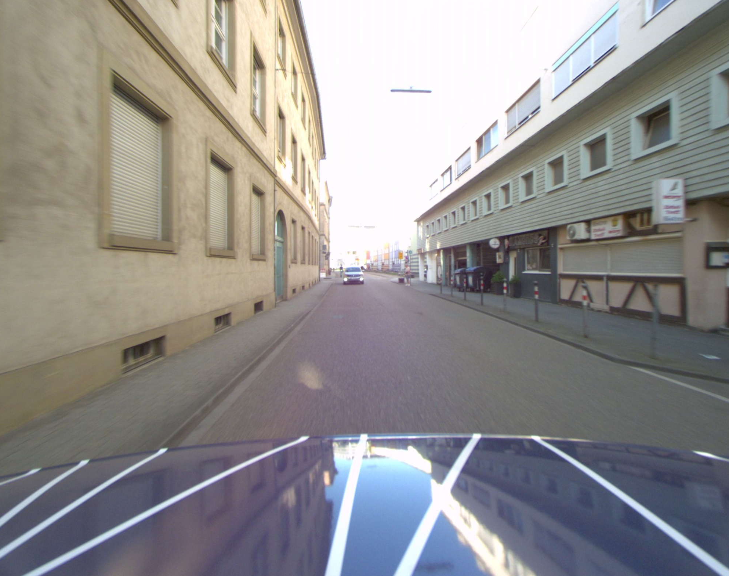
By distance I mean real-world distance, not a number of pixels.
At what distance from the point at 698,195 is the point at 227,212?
1050 cm

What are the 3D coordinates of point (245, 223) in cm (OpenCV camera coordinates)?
(-329, -179, 913)

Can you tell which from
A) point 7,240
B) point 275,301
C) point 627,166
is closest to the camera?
point 7,240

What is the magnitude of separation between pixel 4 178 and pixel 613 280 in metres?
12.6

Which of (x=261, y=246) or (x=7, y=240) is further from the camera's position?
(x=261, y=246)

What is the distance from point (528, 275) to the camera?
1426 centimetres

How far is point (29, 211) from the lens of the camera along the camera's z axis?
3125 mm

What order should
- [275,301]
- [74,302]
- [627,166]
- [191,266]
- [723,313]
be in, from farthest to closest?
[275,301] → [627,166] → [723,313] → [191,266] → [74,302]

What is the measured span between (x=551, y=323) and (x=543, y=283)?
437 centimetres

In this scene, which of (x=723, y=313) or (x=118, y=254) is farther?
(x=723, y=313)

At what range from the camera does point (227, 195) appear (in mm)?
8061

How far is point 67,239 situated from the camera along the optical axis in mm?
3568

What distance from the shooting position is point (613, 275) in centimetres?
991

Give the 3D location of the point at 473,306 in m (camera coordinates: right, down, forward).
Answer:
(4.29, 0.70, 13.27)

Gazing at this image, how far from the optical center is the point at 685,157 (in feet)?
23.6

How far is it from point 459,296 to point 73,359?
1595cm

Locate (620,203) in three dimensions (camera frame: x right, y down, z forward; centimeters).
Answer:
(699, -232, 901)

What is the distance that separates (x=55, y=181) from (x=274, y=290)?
9.01 meters

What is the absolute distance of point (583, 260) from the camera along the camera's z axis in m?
11.1

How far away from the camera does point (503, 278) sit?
53.8 feet

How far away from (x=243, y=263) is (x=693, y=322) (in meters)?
10.9

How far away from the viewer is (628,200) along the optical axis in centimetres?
875
